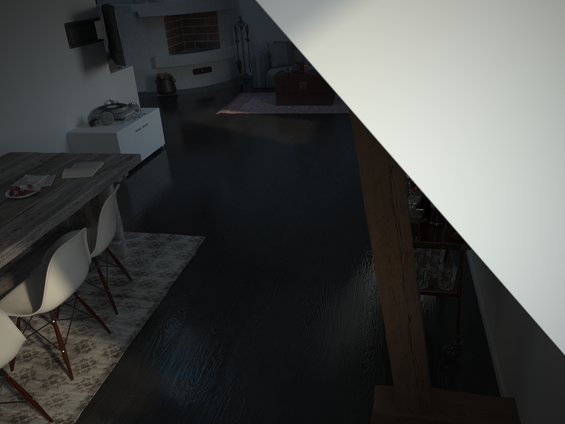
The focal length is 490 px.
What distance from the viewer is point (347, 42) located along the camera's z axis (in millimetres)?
763

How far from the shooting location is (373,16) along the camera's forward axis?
2.43ft

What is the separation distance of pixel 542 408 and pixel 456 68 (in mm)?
1592

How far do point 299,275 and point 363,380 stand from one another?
1059 millimetres

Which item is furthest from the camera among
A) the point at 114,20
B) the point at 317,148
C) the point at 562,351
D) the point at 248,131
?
the point at 248,131

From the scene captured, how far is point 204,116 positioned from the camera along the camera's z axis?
7.67 metres

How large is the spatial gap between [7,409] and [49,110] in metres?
3.44

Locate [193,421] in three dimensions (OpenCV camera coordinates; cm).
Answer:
(-43, 102, 238)

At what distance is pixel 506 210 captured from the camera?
2.72 ft

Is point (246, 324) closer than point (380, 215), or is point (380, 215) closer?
point (380, 215)

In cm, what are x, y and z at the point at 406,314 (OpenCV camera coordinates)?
(49, 41, 194)

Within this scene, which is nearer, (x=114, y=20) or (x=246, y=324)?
(x=246, y=324)

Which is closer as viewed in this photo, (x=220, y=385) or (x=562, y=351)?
(x=562, y=351)

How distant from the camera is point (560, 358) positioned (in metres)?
1.66

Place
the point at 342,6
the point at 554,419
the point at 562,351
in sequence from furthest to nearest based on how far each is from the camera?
the point at 554,419, the point at 562,351, the point at 342,6

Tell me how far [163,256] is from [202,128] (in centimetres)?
361

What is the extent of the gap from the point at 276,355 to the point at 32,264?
1.83 meters

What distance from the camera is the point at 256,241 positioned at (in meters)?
3.95

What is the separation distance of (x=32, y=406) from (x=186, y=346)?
0.83 meters

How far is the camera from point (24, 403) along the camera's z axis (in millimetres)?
2534

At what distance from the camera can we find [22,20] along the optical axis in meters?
4.66

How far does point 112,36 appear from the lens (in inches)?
212

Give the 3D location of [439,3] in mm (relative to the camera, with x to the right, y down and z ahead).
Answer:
(229, -305, 714)
